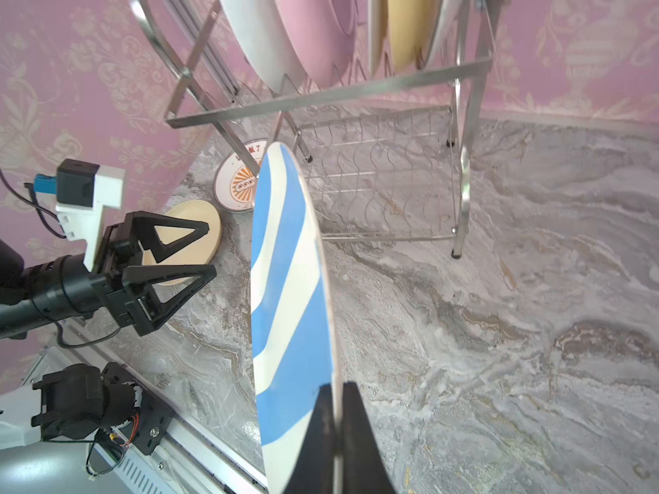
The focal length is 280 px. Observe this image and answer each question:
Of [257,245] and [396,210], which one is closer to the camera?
[257,245]

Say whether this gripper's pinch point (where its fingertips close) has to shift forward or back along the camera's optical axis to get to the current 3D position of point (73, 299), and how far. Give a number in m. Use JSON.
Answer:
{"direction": "forward", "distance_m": 0.181}

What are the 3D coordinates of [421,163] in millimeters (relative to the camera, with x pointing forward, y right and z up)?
(565, 189, 161)

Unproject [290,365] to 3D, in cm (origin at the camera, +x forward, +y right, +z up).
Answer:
(15.0, -2.0, -5.9)

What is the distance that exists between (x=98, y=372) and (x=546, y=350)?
2.255ft

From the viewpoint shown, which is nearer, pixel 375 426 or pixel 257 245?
pixel 257 245

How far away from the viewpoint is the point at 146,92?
0.694m

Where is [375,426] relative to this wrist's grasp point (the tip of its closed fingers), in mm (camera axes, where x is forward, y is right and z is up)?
(313, 66, -195)

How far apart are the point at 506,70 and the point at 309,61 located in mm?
471

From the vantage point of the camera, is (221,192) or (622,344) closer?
(622,344)

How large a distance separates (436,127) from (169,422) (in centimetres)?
74.1

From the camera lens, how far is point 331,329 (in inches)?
3.77

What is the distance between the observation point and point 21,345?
0.622 metres

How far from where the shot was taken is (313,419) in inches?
3.16

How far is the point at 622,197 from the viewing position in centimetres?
43.3

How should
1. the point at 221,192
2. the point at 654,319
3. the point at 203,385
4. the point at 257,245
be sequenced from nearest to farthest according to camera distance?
1. the point at 257,245
2. the point at 654,319
3. the point at 203,385
4. the point at 221,192

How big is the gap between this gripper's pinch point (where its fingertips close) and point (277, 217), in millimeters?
113

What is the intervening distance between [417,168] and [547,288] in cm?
29.7

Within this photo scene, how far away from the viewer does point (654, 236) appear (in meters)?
0.400

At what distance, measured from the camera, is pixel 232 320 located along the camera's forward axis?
545 mm

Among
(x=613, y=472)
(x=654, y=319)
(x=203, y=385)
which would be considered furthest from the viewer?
(x=203, y=385)

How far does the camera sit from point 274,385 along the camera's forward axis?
17.8 cm

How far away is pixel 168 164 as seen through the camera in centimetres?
79.4

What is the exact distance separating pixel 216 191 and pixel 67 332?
454 mm

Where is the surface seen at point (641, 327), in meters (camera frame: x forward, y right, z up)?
(0.365, 0.418, -0.100)

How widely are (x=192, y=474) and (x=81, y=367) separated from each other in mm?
237

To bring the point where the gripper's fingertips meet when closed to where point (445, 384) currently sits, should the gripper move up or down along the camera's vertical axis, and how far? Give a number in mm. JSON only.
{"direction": "down", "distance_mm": 137}
